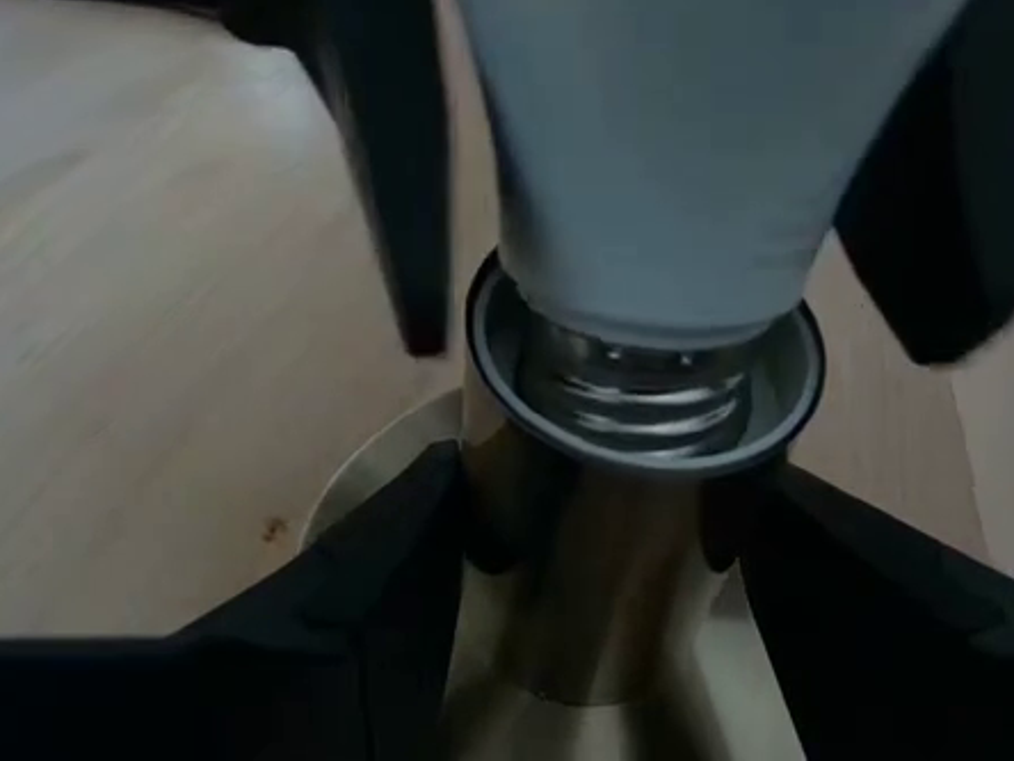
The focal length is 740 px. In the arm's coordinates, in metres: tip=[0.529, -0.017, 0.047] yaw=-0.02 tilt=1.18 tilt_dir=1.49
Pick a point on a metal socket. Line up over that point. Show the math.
Metal socket: at (631, 508)
Where the gripper would land: (553, 624)
Offset right in the image ≈ -0.003 m
Offset up in the image ≈ -0.021 m (measured in the arm's xy plane; from this camera angle, the point appears above the landing spot)
Image right, in the arm's axes = (cos(yaw), sin(yaw)) = (cos(-0.02), sin(-0.02)) = (1.000, -0.020)
Image up, in the arm's axes = (-sin(yaw), cos(yaw)) = (0.020, 1.000)
Move = offset right * image right + offset up * image up = -0.003 * (1.000, -0.020) + (-0.021) * (0.020, 1.000) = (-0.003, -0.021) m
Target = tip + move = (0.529, -0.017) + (-0.003, -0.021) = (0.526, -0.038) m
Length of the move = sqrt((-0.003)^2 + (-0.021)^2) = 0.021 m
Lined up already (within 0.02 m)? 0.021 >= 0.02, so no
